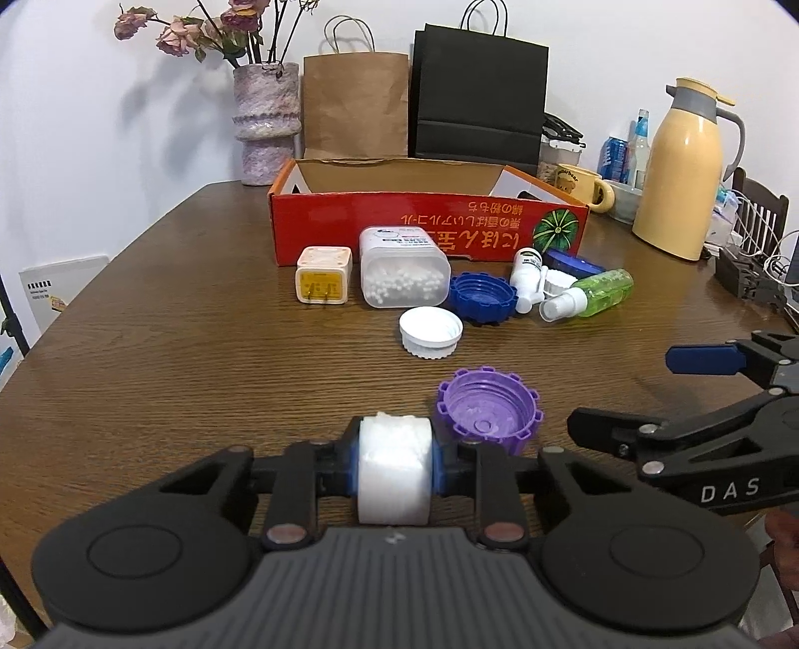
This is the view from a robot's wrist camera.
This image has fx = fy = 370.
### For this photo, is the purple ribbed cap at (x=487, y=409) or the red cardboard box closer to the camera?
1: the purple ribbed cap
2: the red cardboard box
1: the purple ribbed cap

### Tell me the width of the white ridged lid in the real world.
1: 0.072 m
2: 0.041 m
2: 0.041 m

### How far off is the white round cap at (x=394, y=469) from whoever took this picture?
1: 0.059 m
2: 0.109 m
2: 0.109 m

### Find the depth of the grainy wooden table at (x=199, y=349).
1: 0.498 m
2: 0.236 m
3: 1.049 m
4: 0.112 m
2: 0.236 m

